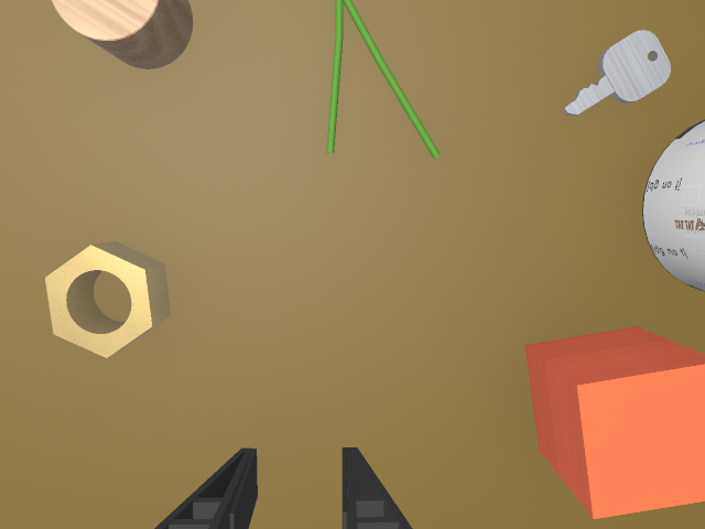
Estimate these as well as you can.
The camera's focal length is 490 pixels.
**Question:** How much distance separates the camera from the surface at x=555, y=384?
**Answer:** 0.184 meters

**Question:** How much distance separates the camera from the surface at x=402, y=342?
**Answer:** 0.212 meters

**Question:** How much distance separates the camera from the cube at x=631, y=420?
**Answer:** 0.166 meters

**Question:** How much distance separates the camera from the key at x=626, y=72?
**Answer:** 0.196 meters

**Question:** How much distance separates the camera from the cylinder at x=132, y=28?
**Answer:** 0.163 meters

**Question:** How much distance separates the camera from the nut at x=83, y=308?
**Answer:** 0.198 meters

